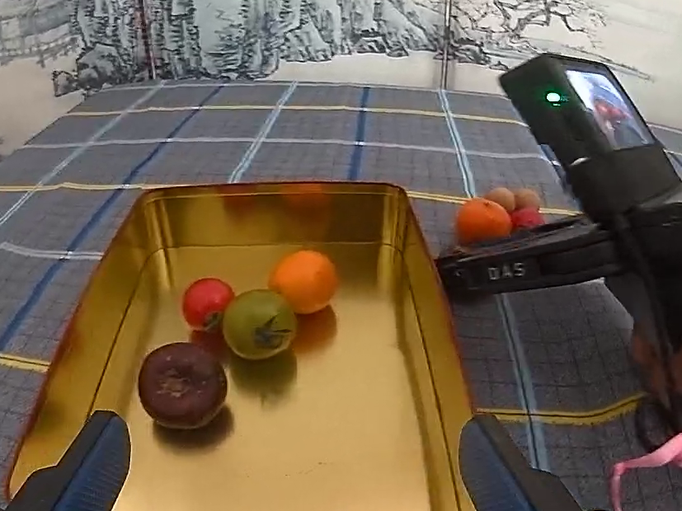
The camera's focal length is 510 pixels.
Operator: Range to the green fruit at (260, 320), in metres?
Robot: Maybe 0.254 m.
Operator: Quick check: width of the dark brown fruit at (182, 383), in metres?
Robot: About 0.042 m across.
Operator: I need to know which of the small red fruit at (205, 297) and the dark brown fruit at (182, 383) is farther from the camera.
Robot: The small red fruit is the farther one.
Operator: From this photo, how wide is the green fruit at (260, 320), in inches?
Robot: 1.5 in wide.
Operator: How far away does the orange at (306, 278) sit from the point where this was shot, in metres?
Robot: It's 0.280 m away.
